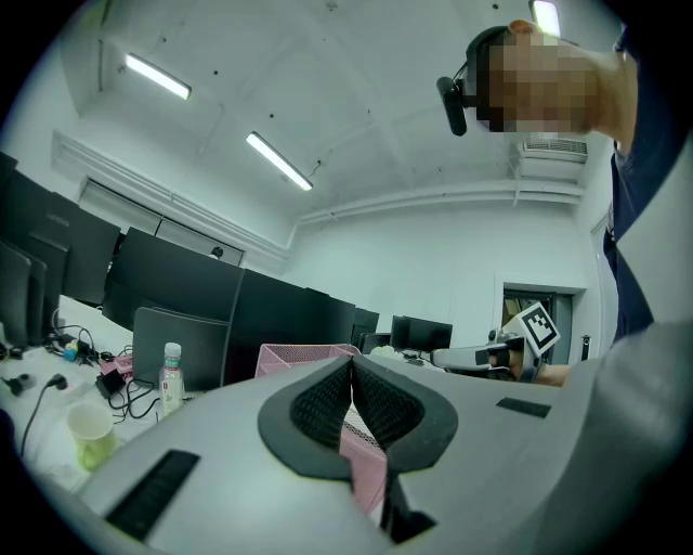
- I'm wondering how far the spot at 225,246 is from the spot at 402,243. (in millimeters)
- About 3352 mm.
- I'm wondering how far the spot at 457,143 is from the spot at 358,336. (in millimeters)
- About 2668 mm.
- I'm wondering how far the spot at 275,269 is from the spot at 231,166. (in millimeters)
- About 2349 mm.
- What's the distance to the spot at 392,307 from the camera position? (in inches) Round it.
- About 86 in.
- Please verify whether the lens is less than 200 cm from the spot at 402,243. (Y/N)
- N.
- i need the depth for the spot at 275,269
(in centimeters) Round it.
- About 365 cm.
